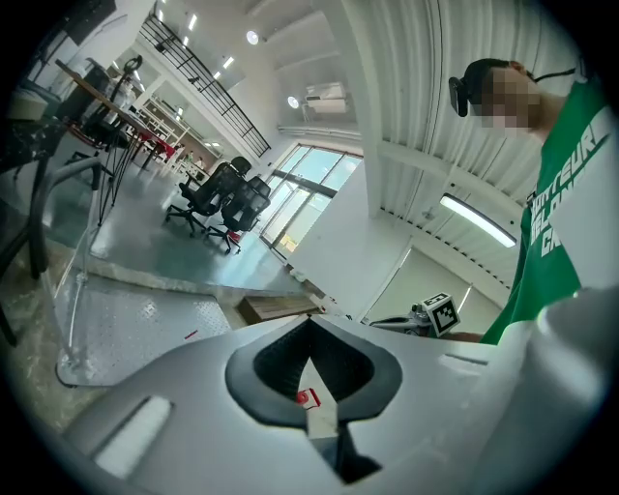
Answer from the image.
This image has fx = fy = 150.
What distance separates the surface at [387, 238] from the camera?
10.4 ft
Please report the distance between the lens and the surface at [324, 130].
15.1 ft
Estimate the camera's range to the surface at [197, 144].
16.4 ft
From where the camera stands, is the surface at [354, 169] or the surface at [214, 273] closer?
the surface at [214, 273]
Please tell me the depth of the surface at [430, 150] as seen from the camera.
4.2 ft
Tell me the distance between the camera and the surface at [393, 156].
5.2 ft
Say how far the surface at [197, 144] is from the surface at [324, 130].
18.6 ft
